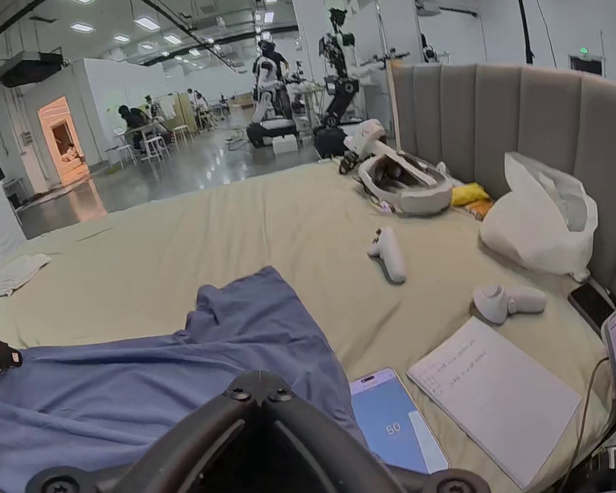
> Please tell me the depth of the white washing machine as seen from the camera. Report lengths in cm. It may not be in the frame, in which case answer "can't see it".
can't see it
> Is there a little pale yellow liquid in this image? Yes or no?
no
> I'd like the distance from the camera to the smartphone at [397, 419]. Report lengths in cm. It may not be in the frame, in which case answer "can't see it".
around 27.6cm
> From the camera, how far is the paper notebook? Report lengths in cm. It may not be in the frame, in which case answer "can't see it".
around 27.7cm
